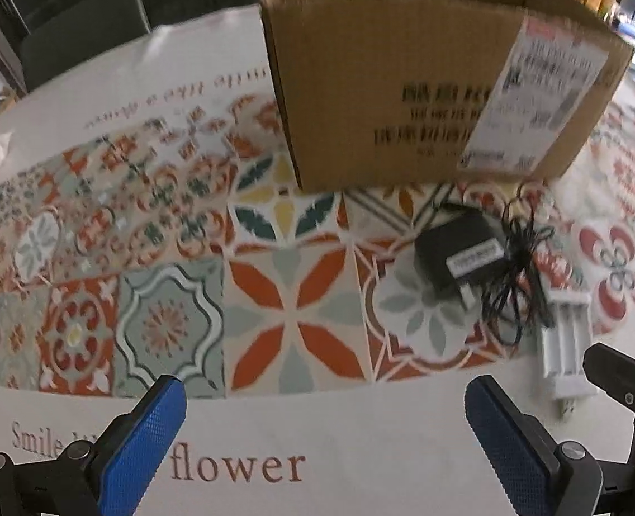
From the camera's viewpoint, the closer of the point at [450, 204] and the point at [504, 420] is the point at [504, 420].
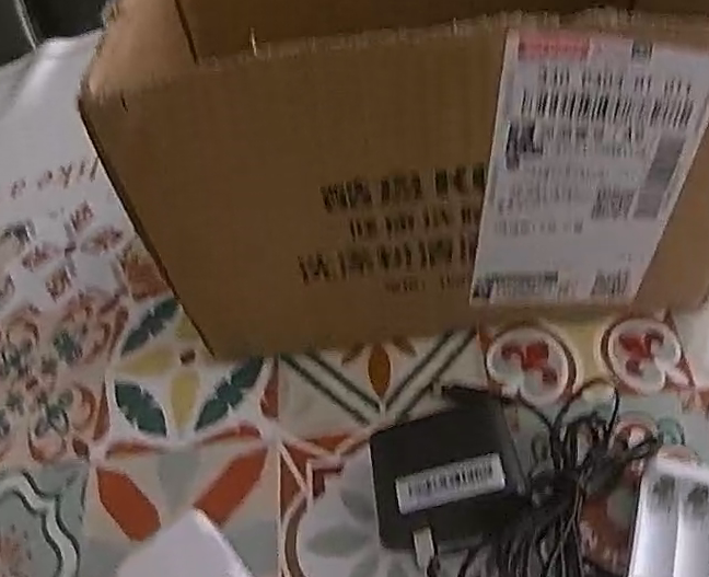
From the camera's viewpoint, the closer of the point at [297, 34] and the point at [613, 209] is the point at [613, 209].
